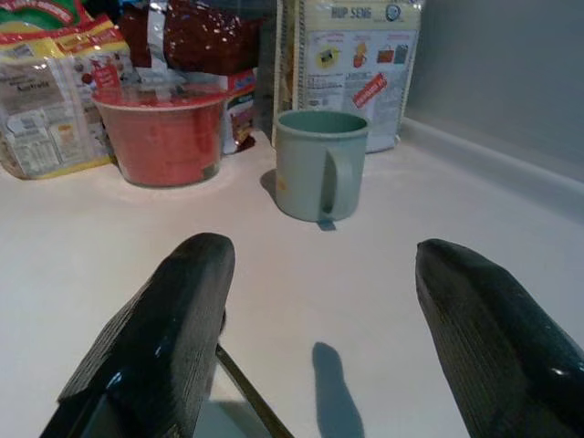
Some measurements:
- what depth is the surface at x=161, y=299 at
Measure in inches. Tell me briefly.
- The distance from the camera to the surface at x=161, y=299 is 2.7 in.
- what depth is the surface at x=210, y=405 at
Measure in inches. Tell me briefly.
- The distance from the camera to the surface at x=210, y=405 is 7.0 in.
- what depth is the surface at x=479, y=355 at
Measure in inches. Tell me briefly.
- The distance from the camera to the surface at x=479, y=355 is 2.7 in.
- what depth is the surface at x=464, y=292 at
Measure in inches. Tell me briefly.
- The distance from the camera to the surface at x=464, y=292 is 3.0 in.
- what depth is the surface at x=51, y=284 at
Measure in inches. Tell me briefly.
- The distance from the camera to the surface at x=51, y=284 is 9.8 in.
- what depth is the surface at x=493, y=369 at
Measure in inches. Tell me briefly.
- The distance from the camera to the surface at x=493, y=369 is 2.6 in.
